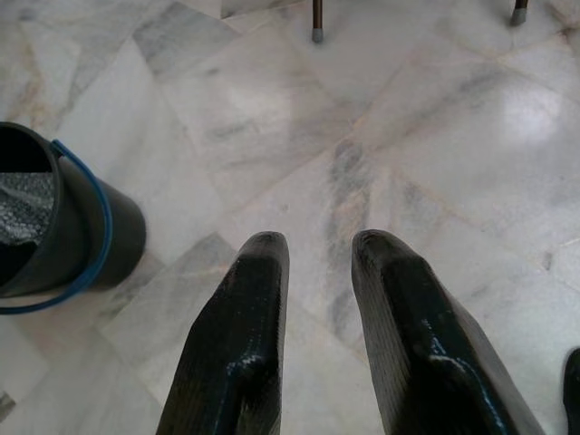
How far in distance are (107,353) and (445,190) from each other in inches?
30.40

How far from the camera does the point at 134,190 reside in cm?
84.1

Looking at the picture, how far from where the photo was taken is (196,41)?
89.2 centimetres

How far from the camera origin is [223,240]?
767mm

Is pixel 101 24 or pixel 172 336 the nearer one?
pixel 172 336

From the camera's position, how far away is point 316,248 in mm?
719

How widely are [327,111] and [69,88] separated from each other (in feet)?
2.200

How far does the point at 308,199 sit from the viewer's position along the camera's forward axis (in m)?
0.746

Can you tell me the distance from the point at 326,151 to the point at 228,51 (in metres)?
0.359

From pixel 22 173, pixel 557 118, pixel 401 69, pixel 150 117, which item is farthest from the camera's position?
pixel 150 117

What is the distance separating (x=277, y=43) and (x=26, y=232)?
2.144 ft

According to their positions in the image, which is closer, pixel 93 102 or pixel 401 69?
pixel 401 69

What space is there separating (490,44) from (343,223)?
479 millimetres

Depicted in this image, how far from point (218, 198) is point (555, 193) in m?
0.639

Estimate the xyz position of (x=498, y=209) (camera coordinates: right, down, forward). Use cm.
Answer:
(36.9, -2.1, 66.6)

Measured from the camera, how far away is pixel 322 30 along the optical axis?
824mm

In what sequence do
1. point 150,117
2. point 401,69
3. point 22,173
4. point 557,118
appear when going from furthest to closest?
point 150,117
point 401,69
point 557,118
point 22,173

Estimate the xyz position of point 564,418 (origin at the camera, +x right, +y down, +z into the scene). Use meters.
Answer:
(0.422, 0.308, 0.584)

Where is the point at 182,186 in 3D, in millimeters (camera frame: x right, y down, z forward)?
(-248, -77, 817)

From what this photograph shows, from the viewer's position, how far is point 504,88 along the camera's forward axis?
0.719m

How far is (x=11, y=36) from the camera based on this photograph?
3.327ft

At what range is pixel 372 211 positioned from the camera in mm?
713

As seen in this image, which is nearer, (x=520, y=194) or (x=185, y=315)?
(x=520, y=194)
